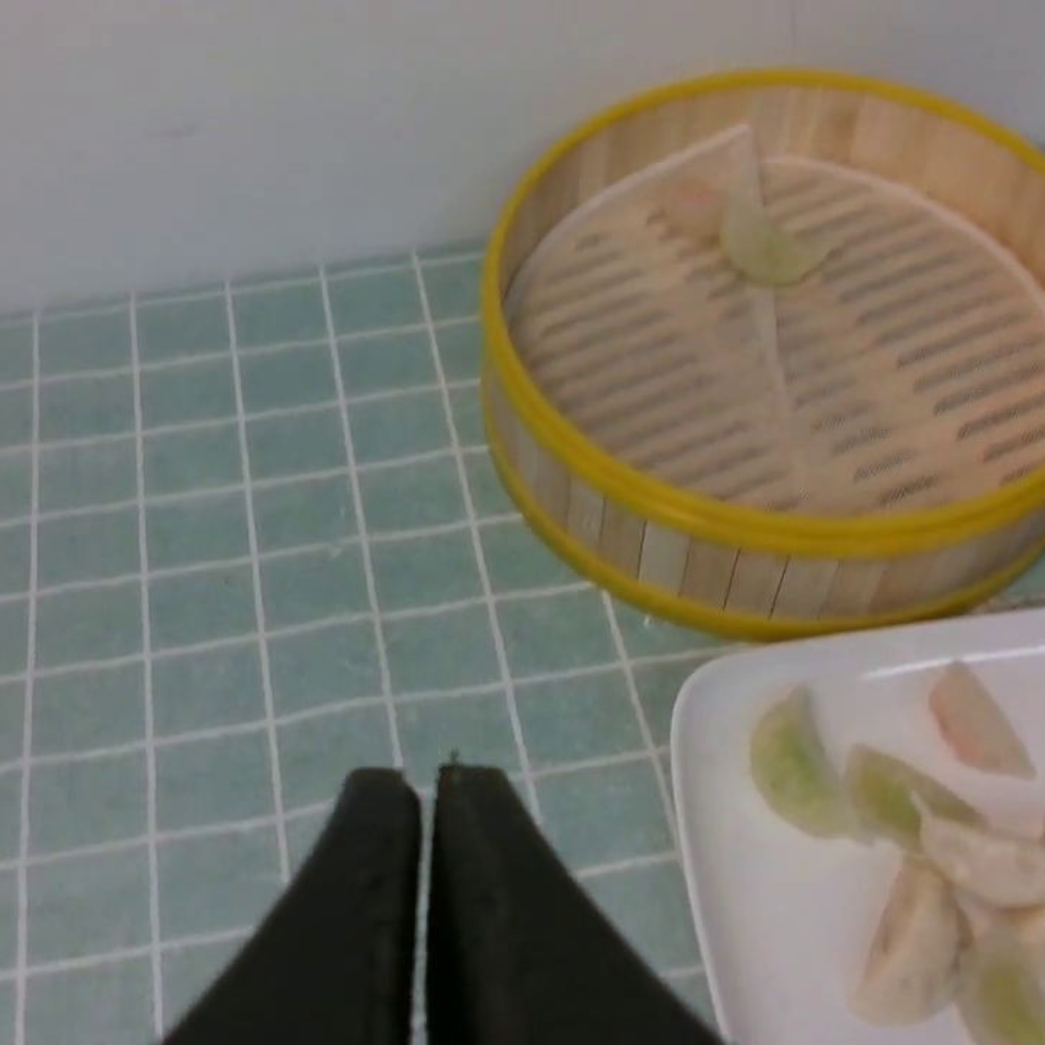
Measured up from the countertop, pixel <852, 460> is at 29 mm.
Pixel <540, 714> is 0 mm above the countertop.
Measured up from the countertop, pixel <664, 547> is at 45 mm.
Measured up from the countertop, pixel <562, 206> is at 42 mm.
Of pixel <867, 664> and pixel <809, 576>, pixel <867, 664> is lower.
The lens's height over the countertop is 458 mm.
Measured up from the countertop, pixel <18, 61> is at 133 mm.
